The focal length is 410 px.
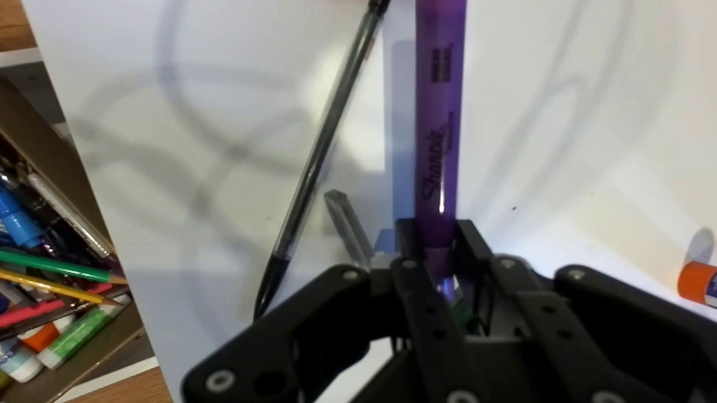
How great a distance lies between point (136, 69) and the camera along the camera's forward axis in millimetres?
143

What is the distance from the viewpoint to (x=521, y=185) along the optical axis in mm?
219

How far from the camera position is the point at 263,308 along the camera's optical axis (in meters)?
0.17

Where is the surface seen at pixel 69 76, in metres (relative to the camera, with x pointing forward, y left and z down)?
(0.136, 0.096, -0.042)

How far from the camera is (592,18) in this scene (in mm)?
212

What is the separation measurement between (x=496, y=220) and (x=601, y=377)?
14.8 cm

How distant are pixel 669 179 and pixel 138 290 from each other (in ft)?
1.00

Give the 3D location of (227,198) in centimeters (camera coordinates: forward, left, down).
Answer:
(16.1, 5.2, -0.2)

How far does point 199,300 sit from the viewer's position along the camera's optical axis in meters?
0.16

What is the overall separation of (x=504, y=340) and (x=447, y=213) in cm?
6.6

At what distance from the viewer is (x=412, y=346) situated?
0.09 m

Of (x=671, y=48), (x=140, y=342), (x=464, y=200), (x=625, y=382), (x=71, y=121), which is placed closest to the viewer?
(x=625, y=382)

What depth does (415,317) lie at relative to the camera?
0.309 ft

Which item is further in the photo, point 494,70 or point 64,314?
point 64,314

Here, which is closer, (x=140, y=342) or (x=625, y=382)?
(x=625, y=382)

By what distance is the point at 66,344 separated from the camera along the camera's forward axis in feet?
1.16

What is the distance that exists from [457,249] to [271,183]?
0.261ft

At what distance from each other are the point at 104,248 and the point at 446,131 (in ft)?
1.10

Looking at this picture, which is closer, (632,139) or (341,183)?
(341,183)

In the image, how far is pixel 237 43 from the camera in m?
0.15

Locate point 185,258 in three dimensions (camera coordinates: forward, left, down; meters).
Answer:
(0.159, 0.068, 0.021)

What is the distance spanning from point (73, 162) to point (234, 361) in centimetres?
36.8

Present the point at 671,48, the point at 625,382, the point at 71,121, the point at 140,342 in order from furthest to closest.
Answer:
the point at 140,342
the point at 671,48
the point at 71,121
the point at 625,382
